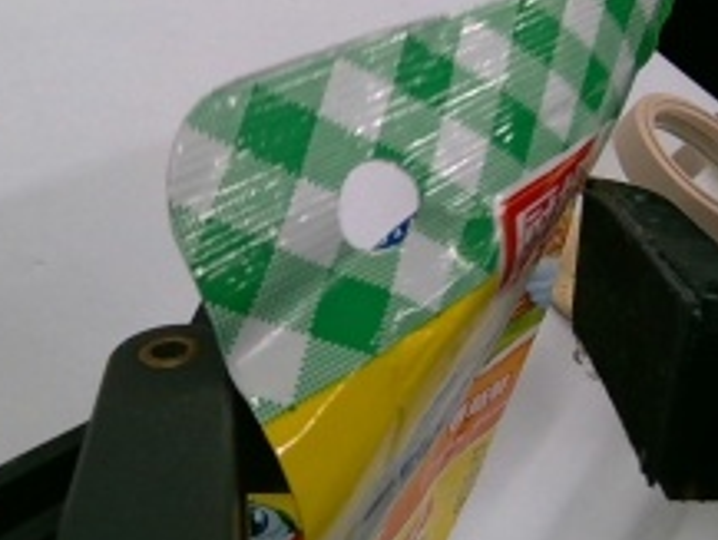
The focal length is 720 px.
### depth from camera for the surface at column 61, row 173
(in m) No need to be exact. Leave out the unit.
0.28

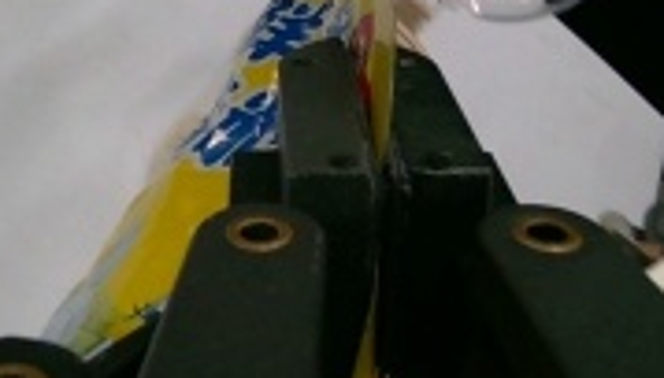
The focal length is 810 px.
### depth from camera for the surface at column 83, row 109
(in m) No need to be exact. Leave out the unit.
0.31

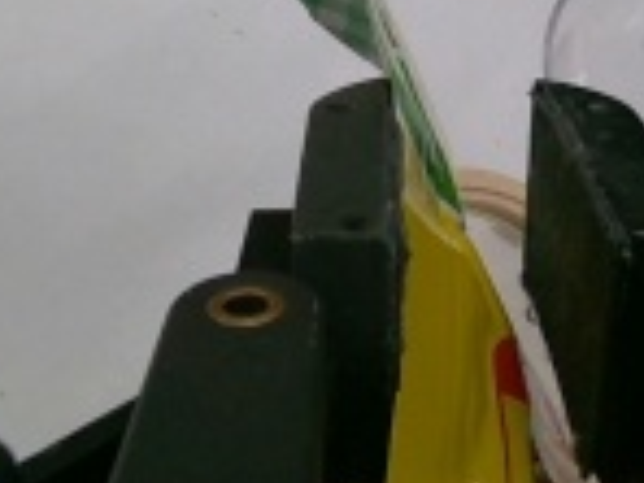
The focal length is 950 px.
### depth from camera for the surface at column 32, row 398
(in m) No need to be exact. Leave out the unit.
0.28

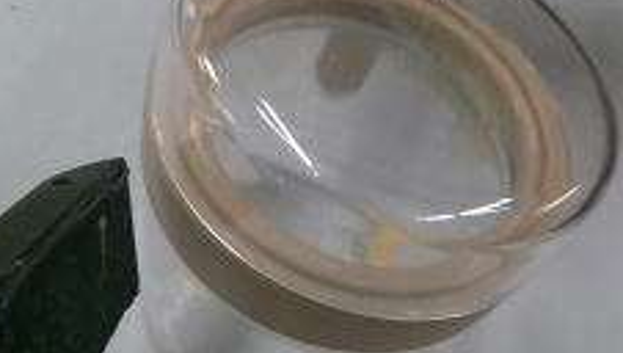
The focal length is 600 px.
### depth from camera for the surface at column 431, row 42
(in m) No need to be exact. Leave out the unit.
0.13

